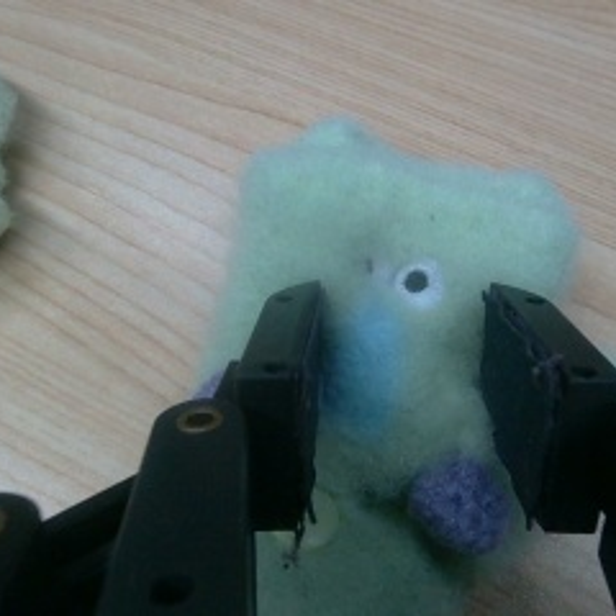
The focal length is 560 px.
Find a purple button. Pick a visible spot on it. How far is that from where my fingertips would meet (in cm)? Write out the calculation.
Where the fingertips would meet: pixel (391, 350), depth ≈ 11.2 cm
Purple button: pixel (460, 501), depth ≈ 8.1 cm
Ahead = object depth - fingertip depth = 8.1 - 11.2 = -3.1 cm
Right of the fingertips ≈ 0.8 cm
Down from the fingertips ≈ 2.0 cm
Distance = √(ahead² + right² + down²) = √((-3.1)² + 0.8² + 2.0²) = 3.8 cm
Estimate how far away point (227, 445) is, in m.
0.060
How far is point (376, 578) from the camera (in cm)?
8.0
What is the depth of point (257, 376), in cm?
6.7
